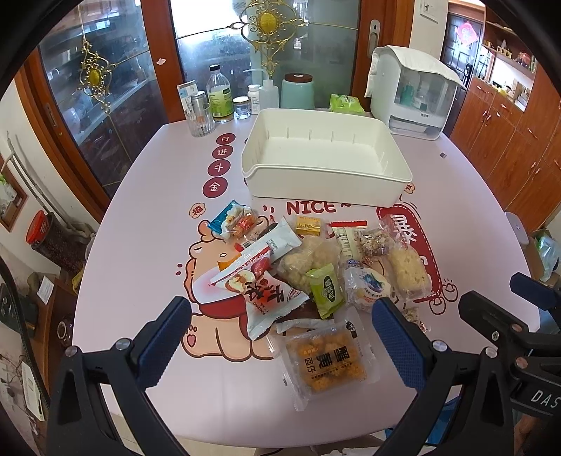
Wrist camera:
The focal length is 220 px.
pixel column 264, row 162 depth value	18.7 inches
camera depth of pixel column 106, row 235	14.9 inches
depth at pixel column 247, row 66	21.1 inches
